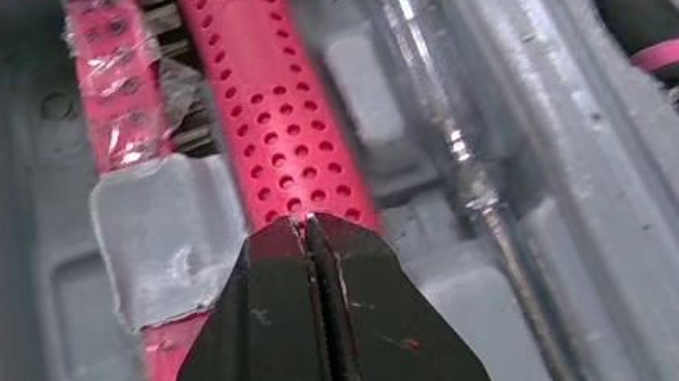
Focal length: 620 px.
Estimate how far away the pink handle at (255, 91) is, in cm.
12.5
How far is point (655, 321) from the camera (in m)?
0.093
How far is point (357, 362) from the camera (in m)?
0.061
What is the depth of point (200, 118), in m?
0.129
